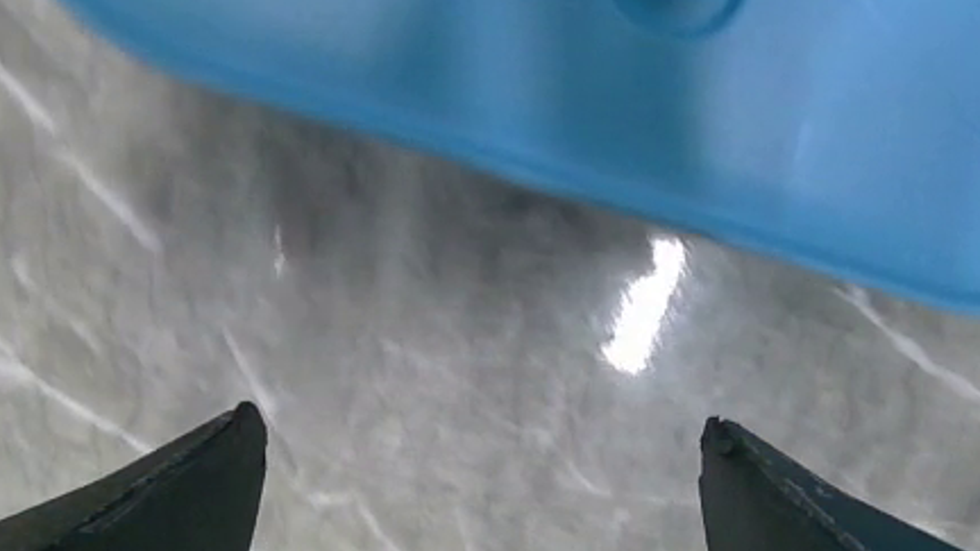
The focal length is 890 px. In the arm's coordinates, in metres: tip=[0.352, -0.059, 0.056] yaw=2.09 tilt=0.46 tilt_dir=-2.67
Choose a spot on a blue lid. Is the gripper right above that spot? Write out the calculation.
Blue lid: pixel (906, 39)
Going straight down, the gripper lands at: (486, 323)
Offset right in the picture ≈ 0.060 m
Offset up in the picture ≈ 0.064 m
Picture right, in the arm's axes = (cos(yaw), sin(yaw)) = (cos(2.09), sin(2.09)) = (-0.496, 0.868)
Picture up, in the arm's axes = (-sin(yaw), cos(yaw)) = (-0.868, -0.496)
Move = offset right · picture right + offset up · picture up = 0.060 · (-0.496, 0.868) + 0.064 · (-0.868, -0.496) = (-0.085, 0.020) m
Goal = tip + move = (0.352, -0.059) + (-0.085, 0.020) = (0.267, -0.039) m
Distance to move = √((-0.085)² + 0.020²) = 0.087 m
Lined up (within 0.02 m)? 0.087 ≥ 0.02, so no
